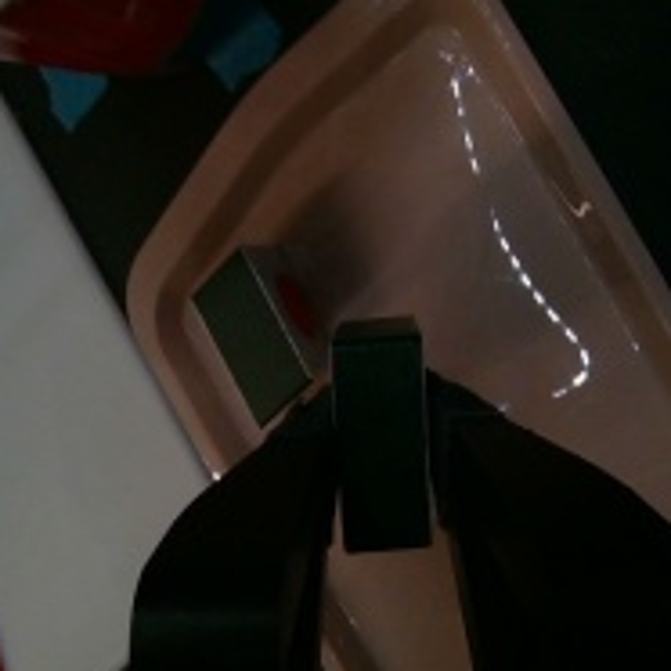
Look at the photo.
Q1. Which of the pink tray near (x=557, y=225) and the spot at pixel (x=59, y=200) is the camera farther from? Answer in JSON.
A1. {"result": "spot at pixel (x=59, y=200)"}

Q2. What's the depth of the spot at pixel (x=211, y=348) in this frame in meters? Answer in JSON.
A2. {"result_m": 0.21}

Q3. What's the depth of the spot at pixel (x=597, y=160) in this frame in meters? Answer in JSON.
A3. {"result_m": 0.18}

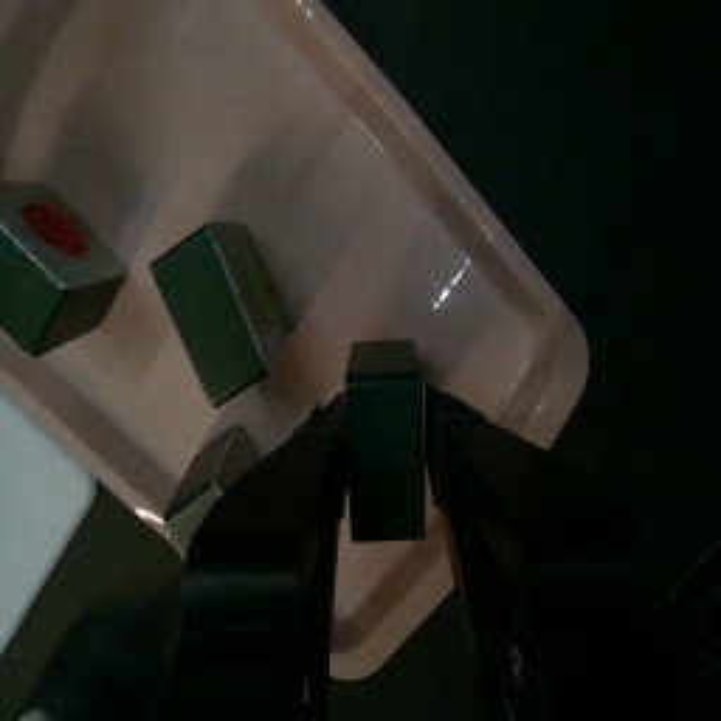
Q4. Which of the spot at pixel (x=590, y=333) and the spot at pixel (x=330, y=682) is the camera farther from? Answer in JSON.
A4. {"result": "spot at pixel (x=330, y=682)"}

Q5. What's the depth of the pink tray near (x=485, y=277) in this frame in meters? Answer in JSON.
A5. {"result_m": 0.16}

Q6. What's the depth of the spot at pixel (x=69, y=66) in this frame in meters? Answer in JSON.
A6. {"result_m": 0.15}

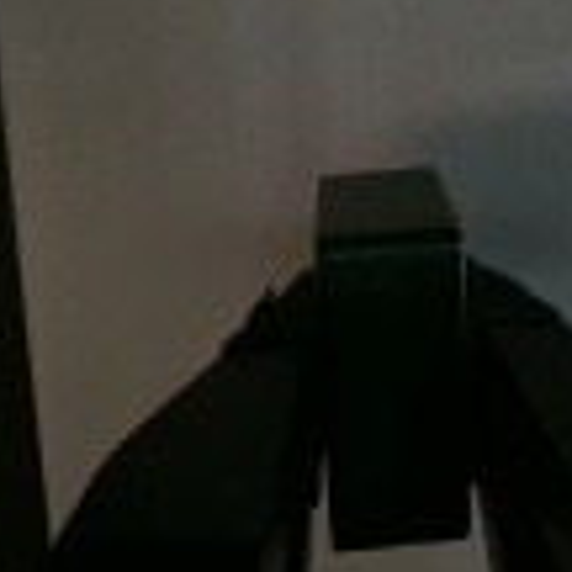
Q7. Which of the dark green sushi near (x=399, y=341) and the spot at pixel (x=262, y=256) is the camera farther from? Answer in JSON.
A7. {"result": "spot at pixel (x=262, y=256)"}

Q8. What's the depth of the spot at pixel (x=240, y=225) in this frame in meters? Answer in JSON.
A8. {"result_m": 0.17}

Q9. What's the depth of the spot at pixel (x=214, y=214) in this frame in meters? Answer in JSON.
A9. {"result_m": 0.17}

